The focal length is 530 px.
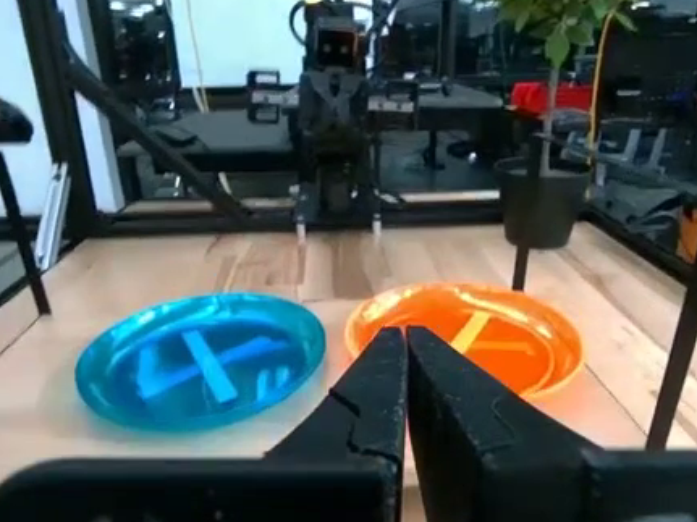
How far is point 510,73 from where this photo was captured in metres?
3.373

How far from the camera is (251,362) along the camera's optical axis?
353 millimetres

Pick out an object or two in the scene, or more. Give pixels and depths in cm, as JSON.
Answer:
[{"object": "blue plates", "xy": [201, 354], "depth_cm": 36.1}]

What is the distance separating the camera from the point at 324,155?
724 millimetres

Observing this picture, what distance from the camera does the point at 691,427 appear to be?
0.352m

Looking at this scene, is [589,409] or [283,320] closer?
[589,409]

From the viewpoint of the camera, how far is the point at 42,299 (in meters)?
0.430

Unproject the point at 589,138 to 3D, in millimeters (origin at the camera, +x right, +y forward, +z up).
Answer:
(1026, 2228, 523)

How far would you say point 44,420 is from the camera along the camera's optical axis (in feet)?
0.998

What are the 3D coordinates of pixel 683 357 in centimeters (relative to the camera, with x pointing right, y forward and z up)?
(16.0, 24.8, -4.6)

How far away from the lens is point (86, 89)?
2.194 feet

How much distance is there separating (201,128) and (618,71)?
1852 millimetres

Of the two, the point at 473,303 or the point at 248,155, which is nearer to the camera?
the point at 473,303

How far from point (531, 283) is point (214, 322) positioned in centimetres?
34.6

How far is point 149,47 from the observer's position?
10.247ft

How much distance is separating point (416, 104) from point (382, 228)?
22.7cm

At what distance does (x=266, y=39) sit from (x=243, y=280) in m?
2.765

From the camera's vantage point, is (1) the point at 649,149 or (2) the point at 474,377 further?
(1) the point at 649,149
